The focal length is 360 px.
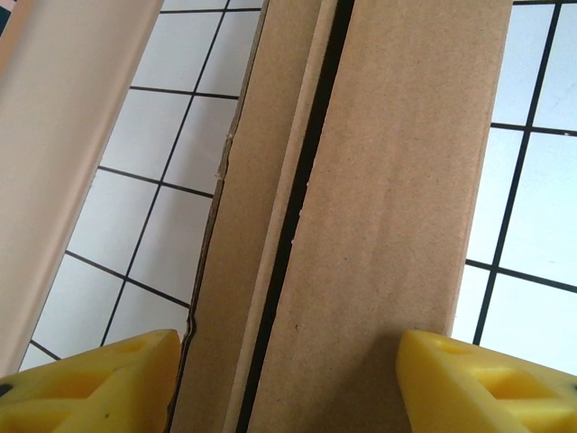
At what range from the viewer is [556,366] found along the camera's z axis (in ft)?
0.683

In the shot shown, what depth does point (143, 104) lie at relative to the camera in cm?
39.5

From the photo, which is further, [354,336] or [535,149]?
[535,149]

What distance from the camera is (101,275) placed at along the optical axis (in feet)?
1.182

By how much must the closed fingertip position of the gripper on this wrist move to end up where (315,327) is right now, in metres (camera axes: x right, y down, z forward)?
(0.006, -0.004, 0.006)

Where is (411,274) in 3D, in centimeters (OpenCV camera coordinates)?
(3.4, 1.5, 9.6)

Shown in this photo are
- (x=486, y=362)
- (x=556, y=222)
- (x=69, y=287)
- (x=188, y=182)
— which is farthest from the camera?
(x=69, y=287)

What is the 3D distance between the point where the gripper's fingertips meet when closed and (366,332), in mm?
21

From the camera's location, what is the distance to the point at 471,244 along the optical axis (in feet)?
0.788

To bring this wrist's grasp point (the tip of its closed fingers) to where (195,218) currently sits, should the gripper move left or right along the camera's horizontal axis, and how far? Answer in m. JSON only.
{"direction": "left", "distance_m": 0.087}

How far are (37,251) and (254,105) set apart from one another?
1.266 ft

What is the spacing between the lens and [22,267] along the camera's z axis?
1.259 feet

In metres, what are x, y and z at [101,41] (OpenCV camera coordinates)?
(-0.210, -0.200, 0.401)

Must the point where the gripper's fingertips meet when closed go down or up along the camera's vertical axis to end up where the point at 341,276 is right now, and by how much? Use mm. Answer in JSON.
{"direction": "up", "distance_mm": 18}

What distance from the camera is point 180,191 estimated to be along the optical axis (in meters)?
0.346

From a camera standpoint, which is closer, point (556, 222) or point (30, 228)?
point (556, 222)

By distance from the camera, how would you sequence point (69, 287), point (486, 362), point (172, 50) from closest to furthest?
1. point (486, 362)
2. point (69, 287)
3. point (172, 50)

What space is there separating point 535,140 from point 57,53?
44.3 cm

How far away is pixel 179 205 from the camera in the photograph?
0.343m

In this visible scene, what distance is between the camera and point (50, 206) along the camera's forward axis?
1.290 ft

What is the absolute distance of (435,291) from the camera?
0.093 meters

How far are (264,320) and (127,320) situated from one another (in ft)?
0.912

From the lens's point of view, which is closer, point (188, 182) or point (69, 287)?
point (188, 182)

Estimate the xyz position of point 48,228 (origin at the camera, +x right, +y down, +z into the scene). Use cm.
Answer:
(-26.7, 1.1, 39.5)

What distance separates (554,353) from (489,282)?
0.051 metres

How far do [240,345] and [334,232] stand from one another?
4.3cm
